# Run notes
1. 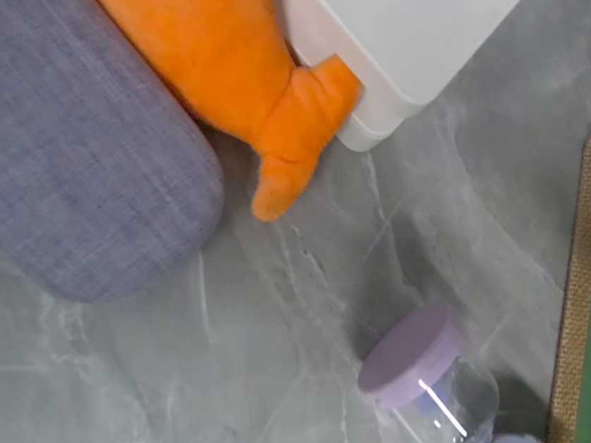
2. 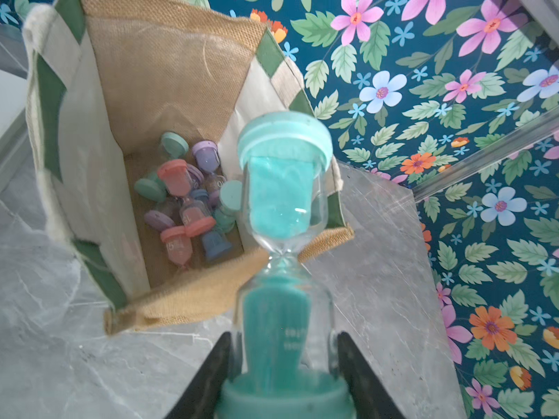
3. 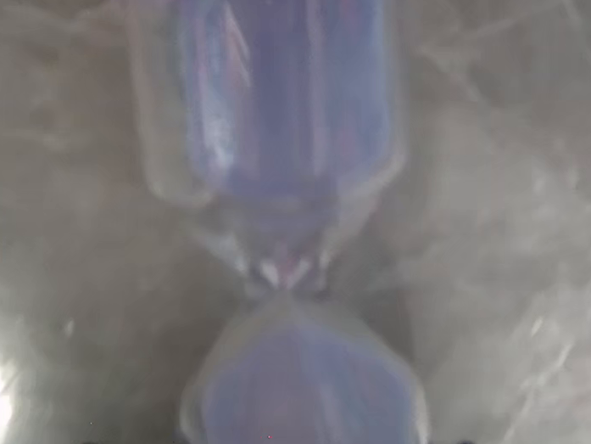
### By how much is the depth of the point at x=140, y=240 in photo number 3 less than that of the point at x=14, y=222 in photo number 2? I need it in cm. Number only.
20.2

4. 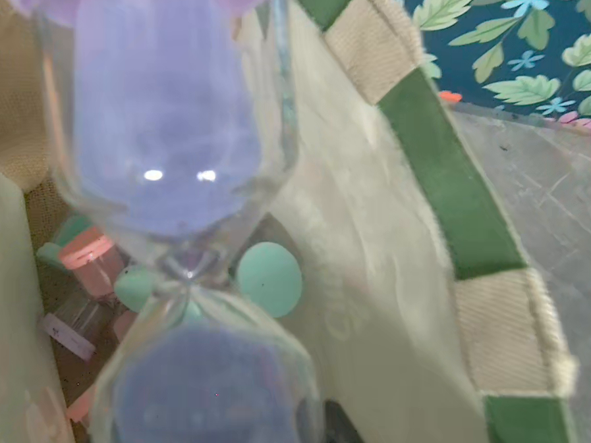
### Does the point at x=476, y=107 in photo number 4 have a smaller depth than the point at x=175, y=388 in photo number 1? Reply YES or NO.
NO

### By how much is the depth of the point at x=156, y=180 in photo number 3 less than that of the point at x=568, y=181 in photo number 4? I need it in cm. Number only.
44.0

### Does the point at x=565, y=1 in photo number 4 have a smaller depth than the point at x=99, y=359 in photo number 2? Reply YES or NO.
NO

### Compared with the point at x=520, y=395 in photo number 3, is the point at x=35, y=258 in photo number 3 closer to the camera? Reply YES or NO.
YES

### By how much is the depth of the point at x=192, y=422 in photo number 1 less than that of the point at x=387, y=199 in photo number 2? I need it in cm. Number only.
46.4

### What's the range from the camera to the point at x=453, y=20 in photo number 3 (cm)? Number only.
10.1

